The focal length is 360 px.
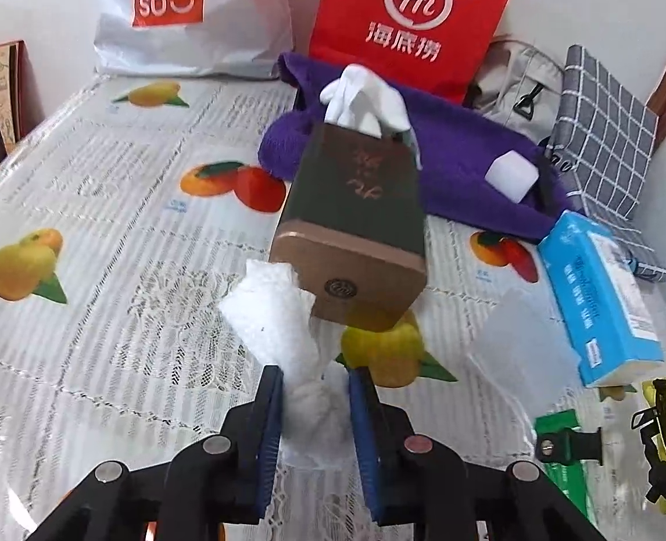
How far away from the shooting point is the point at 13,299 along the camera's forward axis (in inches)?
6.03

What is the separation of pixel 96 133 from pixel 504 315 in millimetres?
391

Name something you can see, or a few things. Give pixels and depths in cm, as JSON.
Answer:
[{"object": "dark tissue box", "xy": [356, 220], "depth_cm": 17.8}, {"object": "crumpled white tissue", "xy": [283, 330], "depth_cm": 13.4}, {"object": "table", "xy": [31, 377], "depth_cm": 13.3}]

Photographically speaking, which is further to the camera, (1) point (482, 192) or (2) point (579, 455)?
(1) point (482, 192)

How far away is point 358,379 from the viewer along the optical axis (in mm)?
110

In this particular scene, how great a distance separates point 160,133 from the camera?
11.12 inches

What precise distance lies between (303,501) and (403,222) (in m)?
0.151

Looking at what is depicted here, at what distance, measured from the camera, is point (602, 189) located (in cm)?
43.6

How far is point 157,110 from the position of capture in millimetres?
304

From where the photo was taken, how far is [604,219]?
41.7cm

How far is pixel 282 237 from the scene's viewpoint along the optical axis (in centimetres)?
16.6

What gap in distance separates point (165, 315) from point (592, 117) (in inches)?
21.88

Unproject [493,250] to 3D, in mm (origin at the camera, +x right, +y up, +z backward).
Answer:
(147, 19, -303)

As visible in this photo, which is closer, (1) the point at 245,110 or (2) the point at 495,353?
(2) the point at 495,353

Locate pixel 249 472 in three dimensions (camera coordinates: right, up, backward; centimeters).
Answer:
(-1.8, -4.3, -6.6)

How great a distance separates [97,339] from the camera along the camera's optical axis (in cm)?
16.1

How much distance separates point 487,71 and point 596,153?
20.3cm
